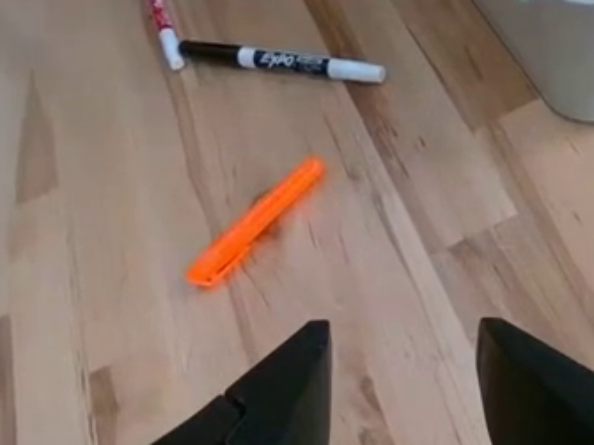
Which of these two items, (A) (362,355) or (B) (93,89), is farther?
(B) (93,89)

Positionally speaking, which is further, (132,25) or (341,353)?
(132,25)

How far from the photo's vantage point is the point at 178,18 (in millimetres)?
393

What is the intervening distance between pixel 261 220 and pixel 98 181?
12.2cm

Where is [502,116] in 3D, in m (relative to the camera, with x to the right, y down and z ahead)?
(0.099, -0.051, 0.269)

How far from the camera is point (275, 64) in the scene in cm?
33.0

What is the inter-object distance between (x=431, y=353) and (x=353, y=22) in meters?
0.20

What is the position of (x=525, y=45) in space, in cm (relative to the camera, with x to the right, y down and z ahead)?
(10.2, -7.9, 24.8)

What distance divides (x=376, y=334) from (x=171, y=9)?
0.898 feet

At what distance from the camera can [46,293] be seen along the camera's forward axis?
32.9cm

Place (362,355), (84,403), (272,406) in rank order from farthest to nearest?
(84,403)
(362,355)
(272,406)

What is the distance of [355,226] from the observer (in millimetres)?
273

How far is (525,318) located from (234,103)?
202mm

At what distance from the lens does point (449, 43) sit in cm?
30.0

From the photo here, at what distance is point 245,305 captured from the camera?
0.28m

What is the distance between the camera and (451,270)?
0.803 feet

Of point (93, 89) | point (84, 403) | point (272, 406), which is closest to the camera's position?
point (272, 406)

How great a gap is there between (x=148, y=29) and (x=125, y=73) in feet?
0.12

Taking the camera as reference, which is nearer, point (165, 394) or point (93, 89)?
point (165, 394)

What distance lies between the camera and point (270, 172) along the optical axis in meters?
0.31

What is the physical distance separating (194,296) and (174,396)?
0.05 metres

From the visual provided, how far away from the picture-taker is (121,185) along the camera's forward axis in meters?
0.34

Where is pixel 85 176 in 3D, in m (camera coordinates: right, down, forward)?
(-0.125, -0.027, 0.358)
